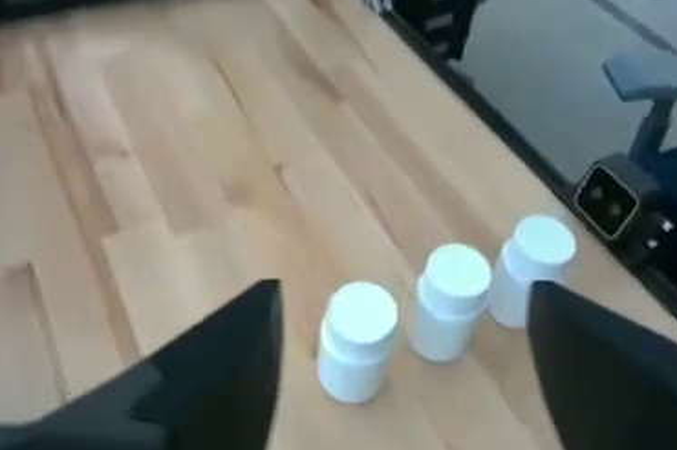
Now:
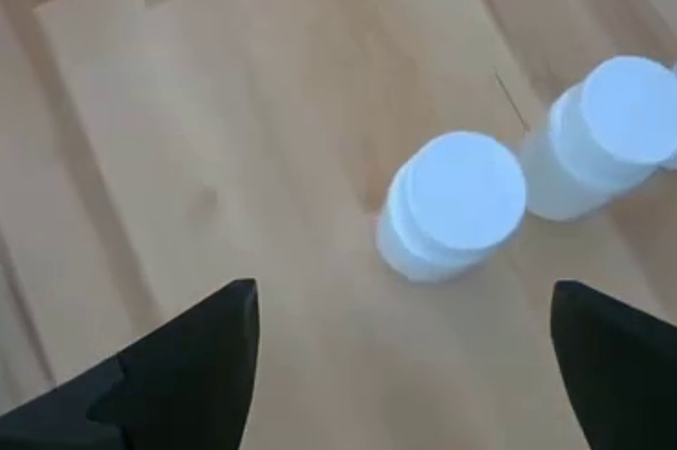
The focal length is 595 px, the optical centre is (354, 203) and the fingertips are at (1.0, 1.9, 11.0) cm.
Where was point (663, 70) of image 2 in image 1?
[473, 250]
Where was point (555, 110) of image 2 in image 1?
[420, 279]
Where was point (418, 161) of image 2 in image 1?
[335, 299]
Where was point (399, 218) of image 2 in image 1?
[328, 337]
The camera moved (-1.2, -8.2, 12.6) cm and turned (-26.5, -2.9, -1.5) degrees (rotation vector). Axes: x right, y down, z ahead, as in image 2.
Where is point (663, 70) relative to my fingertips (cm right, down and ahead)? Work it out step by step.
Same point in image 1: (473, 250)
Lens distortion: small
With the camera's turn undone = (473, 250) rotated by (26.5, 2.9, 1.5) degrees = (518, -34)
Parallax in x = 518 - 663 = -145 px
Pixels from centre = 518 - 354 = 164 px
Depth = (focal length * move right - pixels from centre * move ahead) / parallax = (595 * (-1.2) - 164 * 12.6) / (-145) = (-714 - 2066.4) / (-145) = -2780.4 / (-145) = 19.2 cm
Right of the camera = (x - centre x) * depth / focal length = (663 - 354) * 19.2 / 595 = 10.0 cm
Down from the camera = (y - centre y) * depth / focal length = (70 - 203) * 19.2 / 595 = -4.3 cm
From the fingertips = (right, down, depth) - fingertips = (10.0, -4.3, 19.2) - (1.0, 1.9, 11.0) = (9.0, -6.2, 8.2) cm
Would closing now pinch that exact spot? no
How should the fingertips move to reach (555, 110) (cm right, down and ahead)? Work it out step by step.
Same point in image 1: (420, 279)
Lens distortion: small
With the camera's turn undone = (420, 279) rotated by (26.5, 2.9, 1.5) degrees = (457, -3)
Parallax in y = -3 - 110 = -113 px
Pixels from centre = -3 - 203 = -206 px
Depth = (focal length * move down - pixels from centre * move ahead) / parallax = (595 * (-8.2) - (-206) * 12.6) / (-113) = (-4879 - (-2595.6)) / (-113) = -2283.4 / (-113) = 20.2 cm
Right of the camera = (x - centre x) * depth / focal length = (555 - 354) * 20.2 / 595 = 6.8 cm
Down from the camera = (y - centre y) * depth / focal length = (110 - 203) * 20.2 / 595 = -3.2 cm
From the fingertips = (right, down, depth) - fingertips = (6.8, -3.2, 20.2) - (1.0, 1.9, 11.0) = (5.8, -5.1, 9.2) cm
Would closing now pinch that exact spot? no
